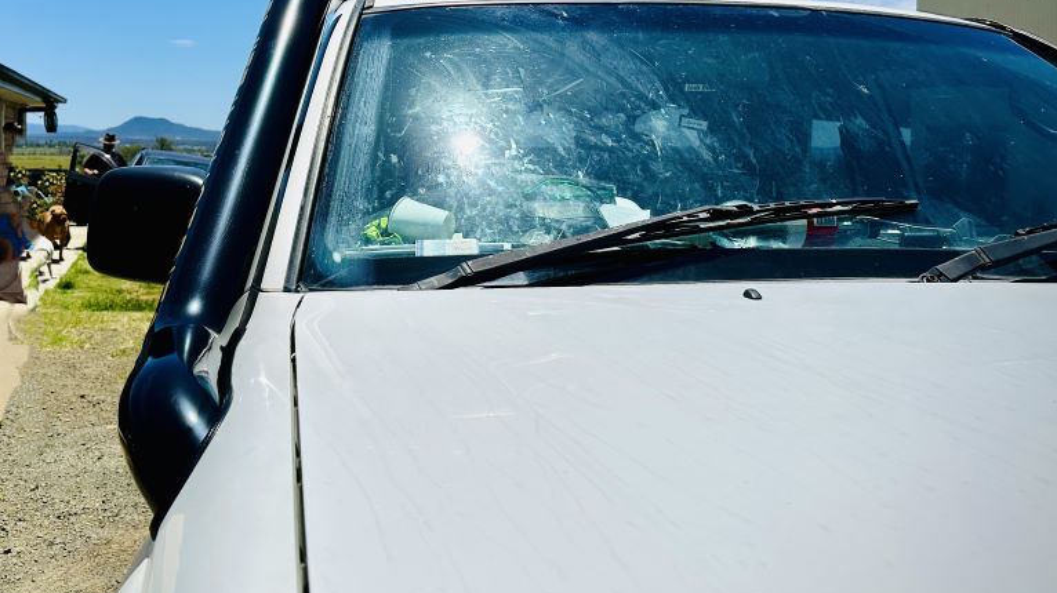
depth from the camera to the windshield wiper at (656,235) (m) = 1.91
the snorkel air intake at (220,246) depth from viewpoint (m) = 1.77
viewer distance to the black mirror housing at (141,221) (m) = 2.02
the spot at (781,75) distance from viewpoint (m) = 2.29
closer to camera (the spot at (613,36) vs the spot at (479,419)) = spot at (479,419)
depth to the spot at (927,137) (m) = 2.28
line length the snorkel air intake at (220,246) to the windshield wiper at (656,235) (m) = 0.65
